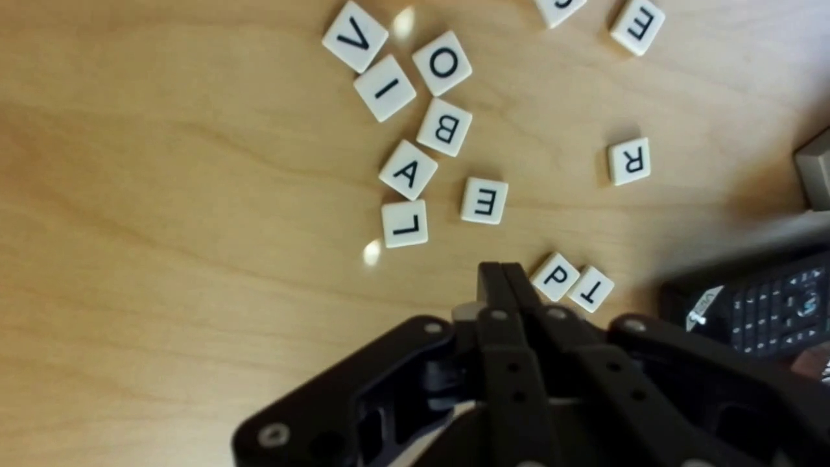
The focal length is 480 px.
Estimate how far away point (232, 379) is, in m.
0.208
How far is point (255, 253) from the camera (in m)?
0.195
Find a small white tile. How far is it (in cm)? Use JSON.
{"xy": [442, 62], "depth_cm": 18.6}
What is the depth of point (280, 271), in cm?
19.9
